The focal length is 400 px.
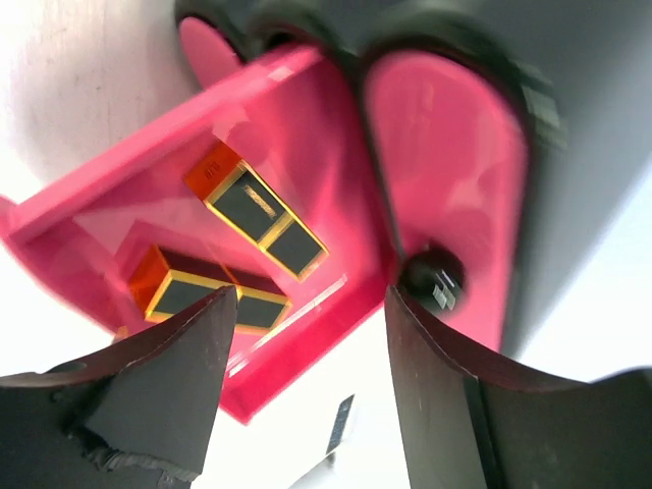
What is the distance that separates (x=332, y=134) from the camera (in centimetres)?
17.9

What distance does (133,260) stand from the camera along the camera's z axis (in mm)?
158

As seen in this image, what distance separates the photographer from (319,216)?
0.216 m

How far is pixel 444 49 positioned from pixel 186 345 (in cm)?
9.6

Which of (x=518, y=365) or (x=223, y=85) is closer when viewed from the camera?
(x=518, y=365)

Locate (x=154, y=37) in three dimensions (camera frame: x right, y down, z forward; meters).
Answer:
(-0.084, -0.104, 0.192)

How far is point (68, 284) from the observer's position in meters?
0.131

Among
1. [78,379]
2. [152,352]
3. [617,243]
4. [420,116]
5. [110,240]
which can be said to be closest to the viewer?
[78,379]

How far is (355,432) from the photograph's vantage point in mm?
591

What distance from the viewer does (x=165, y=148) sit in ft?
0.407

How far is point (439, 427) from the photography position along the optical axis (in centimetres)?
8.0

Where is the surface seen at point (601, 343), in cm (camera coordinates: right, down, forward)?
(23.6, 8.0, 33.8)

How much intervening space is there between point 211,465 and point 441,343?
370 mm

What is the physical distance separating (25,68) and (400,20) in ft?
0.515

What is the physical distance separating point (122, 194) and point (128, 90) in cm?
8.2

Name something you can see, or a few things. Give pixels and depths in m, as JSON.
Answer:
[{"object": "black knob", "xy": [433, 277], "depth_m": 0.157}]

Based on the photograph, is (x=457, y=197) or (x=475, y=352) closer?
(x=475, y=352)

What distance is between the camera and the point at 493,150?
10.7 centimetres
